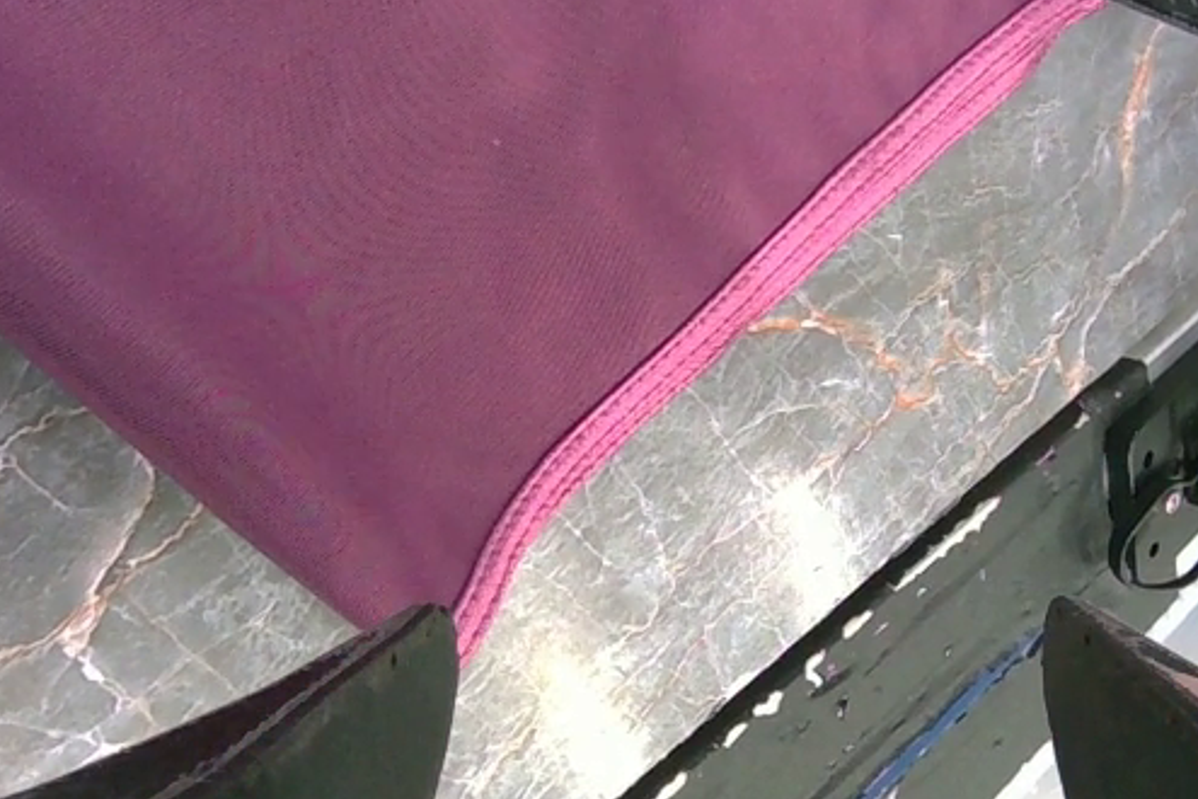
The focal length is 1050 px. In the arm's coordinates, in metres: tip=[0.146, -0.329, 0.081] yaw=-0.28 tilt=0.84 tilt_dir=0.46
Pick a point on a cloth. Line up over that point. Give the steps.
Cloth: pixel (373, 180)
Where the gripper would land: (511, 498)
Offset right in the picture ≈ -0.018 m
Offset up in the picture ≈ 0.059 m
Picture right, in the arm's axes = (cos(yaw), sin(yaw)) = (cos(-0.28), sin(-0.28)) = (0.961, -0.276)
Picture up, in the arm's axes = (-sin(yaw), cos(yaw)) = (0.276, 0.961)
Move = offset right × picture right + offset up × picture up = -0.018 × (0.961, -0.276) + 0.059 × (0.276, 0.961) = (-0.001, 0.062) m
Goal = tip + move = (0.146, -0.329) + (-0.001, 0.062) = (0.145, -0.267) m
Length of the move = √((-0.001)² + 0.062²) = 0.062 m
Lined up before moving (within 0.02 m)? 0.062 ≥ 0.02, so no
